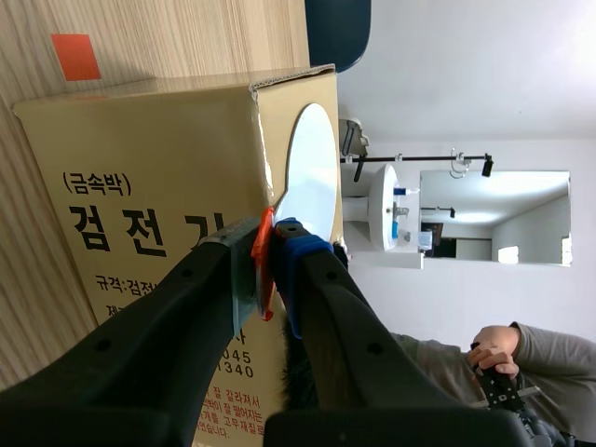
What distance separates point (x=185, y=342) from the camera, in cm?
7.7 cm

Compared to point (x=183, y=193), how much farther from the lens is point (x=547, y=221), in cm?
210.9 cm

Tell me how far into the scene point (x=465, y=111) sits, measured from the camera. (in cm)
194.4 cm

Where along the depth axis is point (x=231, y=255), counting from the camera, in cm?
9.5 cm

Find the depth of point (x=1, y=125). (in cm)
14.4 cm

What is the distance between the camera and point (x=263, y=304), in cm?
11.4 cm

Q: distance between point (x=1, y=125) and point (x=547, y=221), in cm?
265.7 cm

